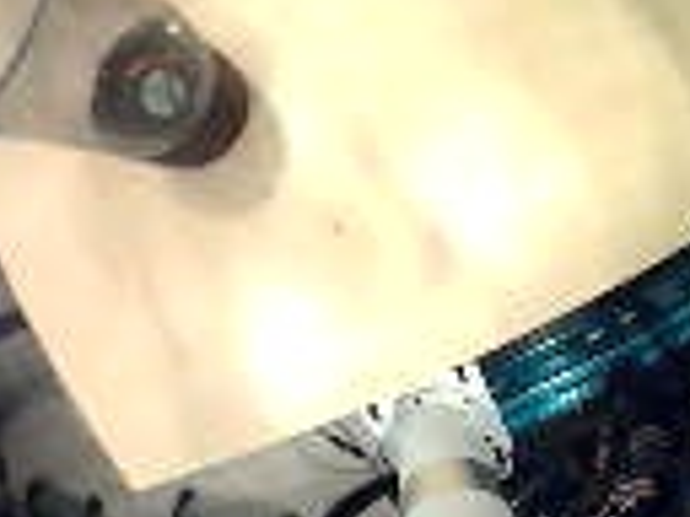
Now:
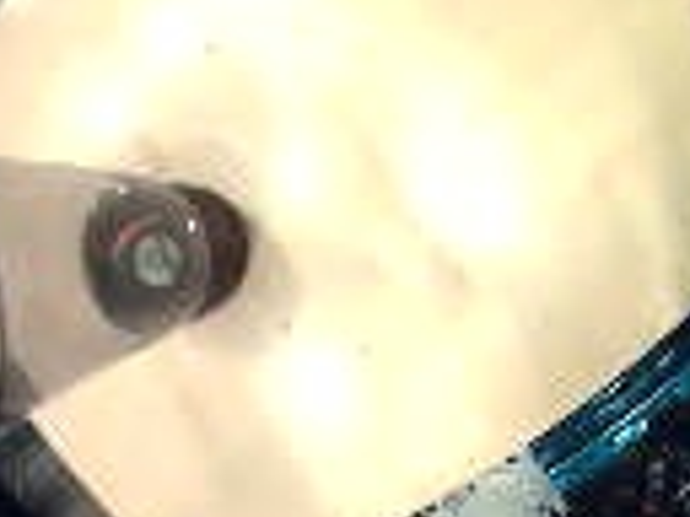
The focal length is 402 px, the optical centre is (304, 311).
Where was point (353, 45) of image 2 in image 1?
out of view
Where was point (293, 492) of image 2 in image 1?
[243, 367]
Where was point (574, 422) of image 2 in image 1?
[527, 351]
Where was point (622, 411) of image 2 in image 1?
[578, 359]
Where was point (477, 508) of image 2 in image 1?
[420, 420]
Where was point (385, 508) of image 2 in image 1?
[330, 399]
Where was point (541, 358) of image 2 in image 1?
[504, 268]
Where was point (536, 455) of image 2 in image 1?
[486, 378]
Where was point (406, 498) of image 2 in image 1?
[352, 386]
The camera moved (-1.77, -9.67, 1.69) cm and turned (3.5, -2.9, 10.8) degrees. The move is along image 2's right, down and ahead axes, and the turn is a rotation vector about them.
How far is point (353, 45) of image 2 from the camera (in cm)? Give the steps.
Match in image 1: out of view, so can't triangulate
Depth ≈ 29.8 cm
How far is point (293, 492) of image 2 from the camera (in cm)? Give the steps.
Match in image 1: (243, 367)
Lens distortion: too large to triangulate
Depth ≈ 39.7 cm
